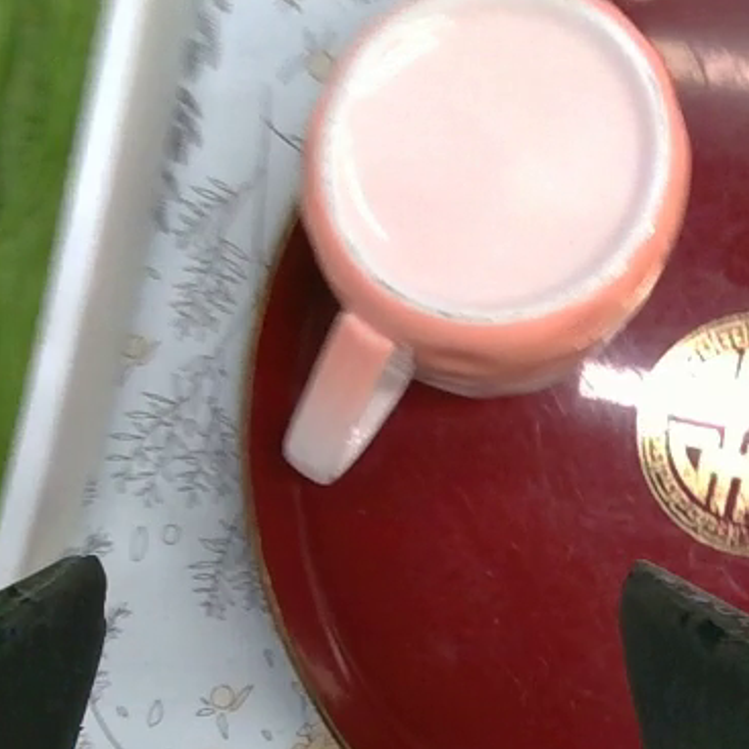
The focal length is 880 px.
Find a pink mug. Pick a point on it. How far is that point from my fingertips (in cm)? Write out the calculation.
Where the fingertips would meet: pixel (356, 581), depth: about 14.9 cm
Pink mug: pixel (494, 190), depth: about 18.0 cm
Ahead = object depth - fingertip depth = 18.0 - 14.9 = 3.1 cm
Right of the fingertips: about 2.8 cm
Down from the fingertips: about -7.6 cm
Total distance = sqrt(ahead^2 + right^2 + down^2) = sqrt(3.1^2 + 2.8^2 + (-7.6)^2) = 8.7 cm
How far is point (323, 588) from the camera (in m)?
0.27
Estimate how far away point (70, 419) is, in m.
0.22
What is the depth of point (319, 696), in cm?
25.2
